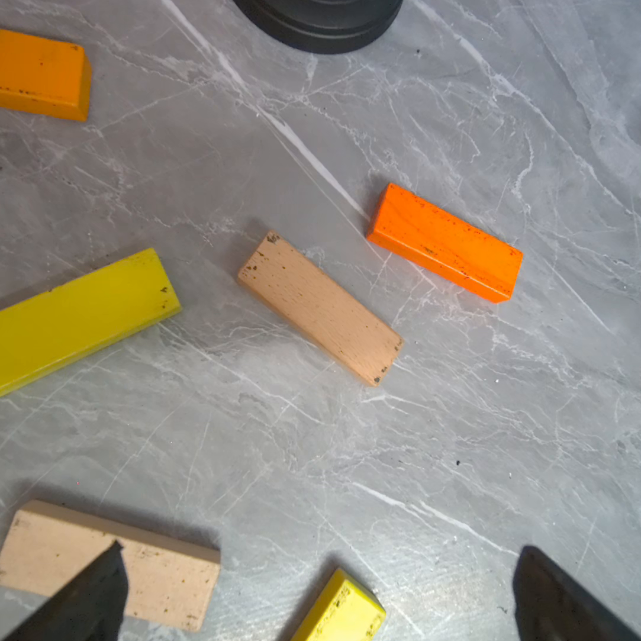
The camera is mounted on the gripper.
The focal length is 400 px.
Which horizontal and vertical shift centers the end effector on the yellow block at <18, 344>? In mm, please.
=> 131 mm left / 11 mm up
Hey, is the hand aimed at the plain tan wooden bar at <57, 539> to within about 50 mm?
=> No
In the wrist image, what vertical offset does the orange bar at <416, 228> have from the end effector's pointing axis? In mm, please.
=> 42 mm up
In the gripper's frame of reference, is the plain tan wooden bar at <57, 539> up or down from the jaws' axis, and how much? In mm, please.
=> 58 mm down
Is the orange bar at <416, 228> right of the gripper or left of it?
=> Right
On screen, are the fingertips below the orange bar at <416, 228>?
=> Yes
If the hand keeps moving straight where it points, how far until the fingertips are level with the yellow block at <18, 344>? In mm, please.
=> About 90 mm
